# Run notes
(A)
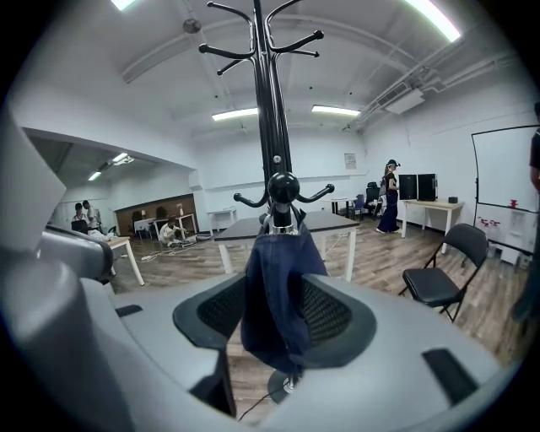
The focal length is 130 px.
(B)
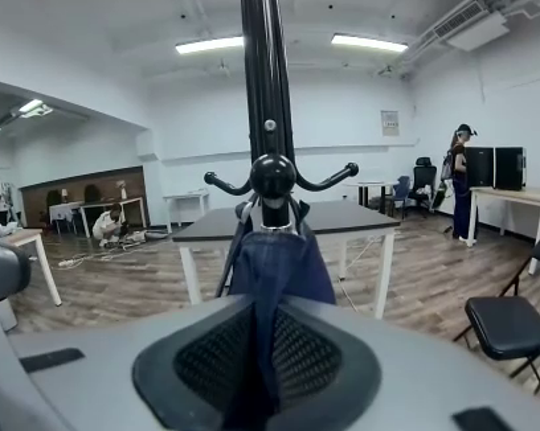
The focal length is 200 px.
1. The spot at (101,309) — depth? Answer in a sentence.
The spot at (101,309) has a depth from the camera of 1.38 meters.
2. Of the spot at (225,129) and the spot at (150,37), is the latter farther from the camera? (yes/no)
no
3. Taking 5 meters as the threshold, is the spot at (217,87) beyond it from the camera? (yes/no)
no
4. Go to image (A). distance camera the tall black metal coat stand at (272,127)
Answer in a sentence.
The estimated depth of the tall black metal coat stand at (272,127) from the camera is 0.18 meters.
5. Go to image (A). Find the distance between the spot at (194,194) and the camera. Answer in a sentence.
The spot at (194,194) lies at roughly 3.75 meters from the camera.
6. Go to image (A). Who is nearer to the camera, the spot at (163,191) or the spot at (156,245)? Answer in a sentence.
Between the spot at (163,191) and the spot at (156,245), the one closer to the camera is the spot at (156,245).
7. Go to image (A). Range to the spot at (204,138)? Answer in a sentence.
The spot at (204,138) is at a depth of 3.50 meters.
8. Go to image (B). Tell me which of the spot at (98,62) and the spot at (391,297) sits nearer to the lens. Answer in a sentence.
Weighing the spot at (98,62) against the spot at (391,297) for camera distance, the nearer is the spot at (391,297).
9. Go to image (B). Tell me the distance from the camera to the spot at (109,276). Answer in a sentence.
From the lens, the spot at (109,276) is about 1.95 meters away.
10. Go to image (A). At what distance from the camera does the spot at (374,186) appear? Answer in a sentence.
The spot at (374,186) is at a depth of 3.52 meters.
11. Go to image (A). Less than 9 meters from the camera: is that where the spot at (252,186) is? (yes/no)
yes
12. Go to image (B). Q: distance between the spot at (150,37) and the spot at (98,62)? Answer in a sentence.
Going straight from the spot at (150,37) to the spot at (98,62) covers 0.90 meters.
